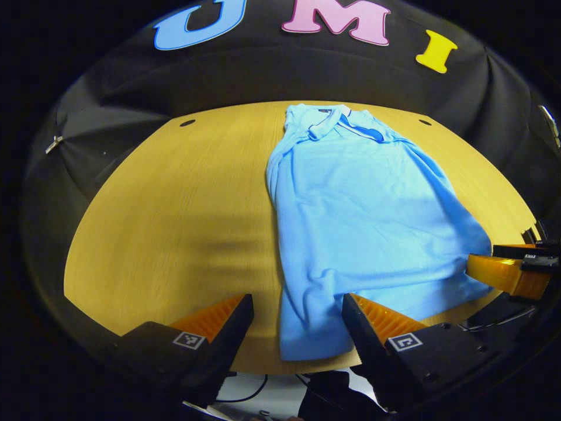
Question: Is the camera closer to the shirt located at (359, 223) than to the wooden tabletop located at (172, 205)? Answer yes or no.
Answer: Yes

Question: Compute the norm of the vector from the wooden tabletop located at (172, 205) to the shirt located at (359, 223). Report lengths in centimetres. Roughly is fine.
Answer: My estimate is 25 cm.

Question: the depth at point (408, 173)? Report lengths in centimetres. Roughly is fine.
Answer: 25 cm or so.

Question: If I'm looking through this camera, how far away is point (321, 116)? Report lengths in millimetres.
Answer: Looks like 428 mm.

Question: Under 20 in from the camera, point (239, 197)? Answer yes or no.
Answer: Yes

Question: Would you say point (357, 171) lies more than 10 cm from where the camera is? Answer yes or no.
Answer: Yes

